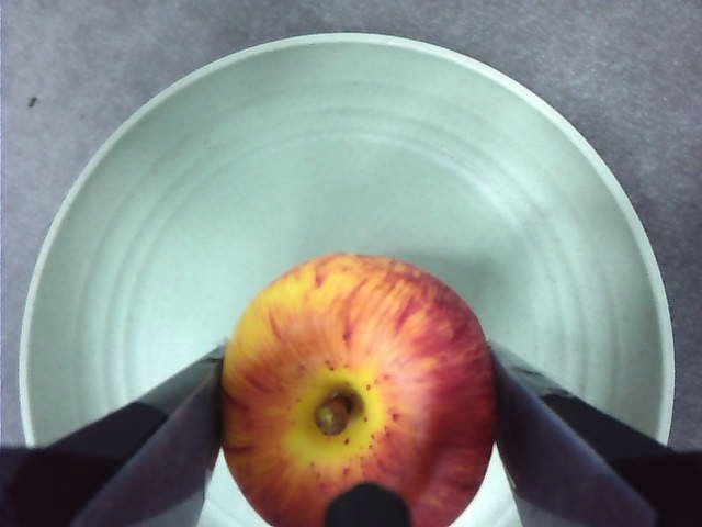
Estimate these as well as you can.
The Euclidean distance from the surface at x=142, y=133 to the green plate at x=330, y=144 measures 7 cm.
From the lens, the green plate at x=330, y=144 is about 18 cm away.
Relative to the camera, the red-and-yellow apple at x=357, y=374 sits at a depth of 10 cm.
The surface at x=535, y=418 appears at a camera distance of 10 cm.
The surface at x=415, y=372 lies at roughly 10 cm from the camera.
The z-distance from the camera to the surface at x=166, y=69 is 20 cm.
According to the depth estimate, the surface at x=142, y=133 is 17 cm from the camera.
